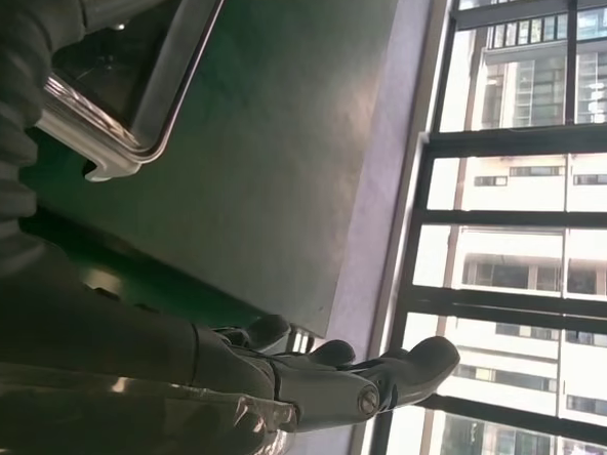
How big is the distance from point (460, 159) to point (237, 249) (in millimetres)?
1450

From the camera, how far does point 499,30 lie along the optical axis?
6.095ft

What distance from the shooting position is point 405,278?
151.0 cm

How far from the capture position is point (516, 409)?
4.492 ft

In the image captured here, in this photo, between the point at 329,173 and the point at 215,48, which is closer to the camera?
the point at 215,48

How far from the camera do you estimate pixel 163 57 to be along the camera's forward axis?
0.233m

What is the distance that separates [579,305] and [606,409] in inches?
12.55

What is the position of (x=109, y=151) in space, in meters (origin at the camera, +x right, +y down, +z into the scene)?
(-0.090, -0.035, 0.213)

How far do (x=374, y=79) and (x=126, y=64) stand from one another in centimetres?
43.5

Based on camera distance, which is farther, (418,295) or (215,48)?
(418,295)

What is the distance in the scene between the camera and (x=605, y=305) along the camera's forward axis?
4.165 feet

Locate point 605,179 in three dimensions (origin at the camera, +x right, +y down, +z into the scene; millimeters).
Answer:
(984, -156, 1359)

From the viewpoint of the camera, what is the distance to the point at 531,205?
4.803 ft

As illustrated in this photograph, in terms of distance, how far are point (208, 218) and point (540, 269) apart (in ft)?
4.559

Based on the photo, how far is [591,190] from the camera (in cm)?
137.5

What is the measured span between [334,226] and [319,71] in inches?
6.77

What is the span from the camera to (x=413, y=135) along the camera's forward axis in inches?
62.50

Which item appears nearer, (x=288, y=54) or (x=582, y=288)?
(x=288, y=54)

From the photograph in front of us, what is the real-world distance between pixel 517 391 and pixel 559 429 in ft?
0.518

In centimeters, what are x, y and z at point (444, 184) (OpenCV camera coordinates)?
(53.4, -16.1, 163.5)

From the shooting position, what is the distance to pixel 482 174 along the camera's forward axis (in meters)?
1.585

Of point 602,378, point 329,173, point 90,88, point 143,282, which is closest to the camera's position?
point 90,88

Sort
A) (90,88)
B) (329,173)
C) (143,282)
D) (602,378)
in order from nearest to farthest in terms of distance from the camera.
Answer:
(90,88) < (143,282) < (329,173) < (602,378)
